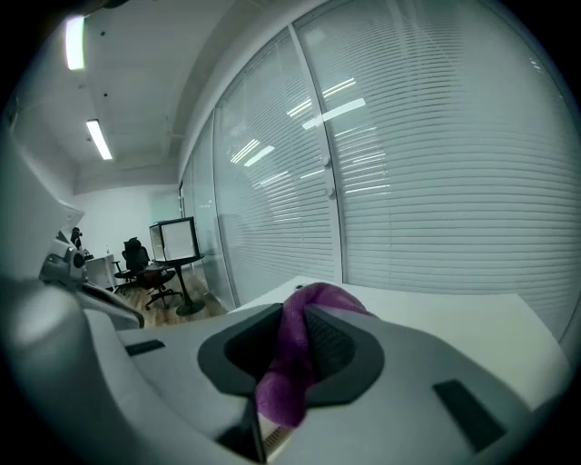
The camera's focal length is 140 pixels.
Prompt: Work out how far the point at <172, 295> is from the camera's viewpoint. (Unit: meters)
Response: ~1.93 m.

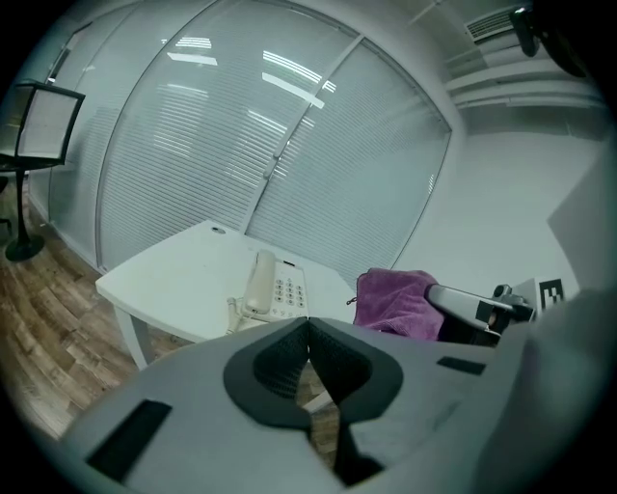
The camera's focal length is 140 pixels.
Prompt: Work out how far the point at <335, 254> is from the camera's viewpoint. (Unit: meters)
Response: ~0.92 m.

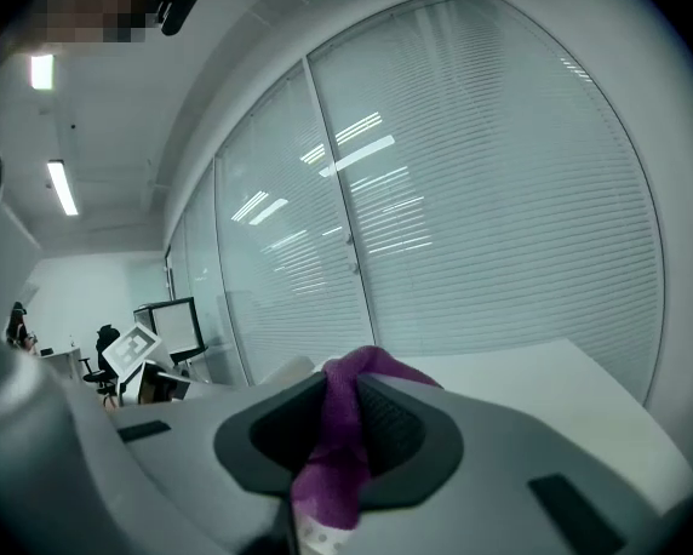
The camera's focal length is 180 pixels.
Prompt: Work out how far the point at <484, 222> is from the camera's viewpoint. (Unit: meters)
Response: ~0.44 m.

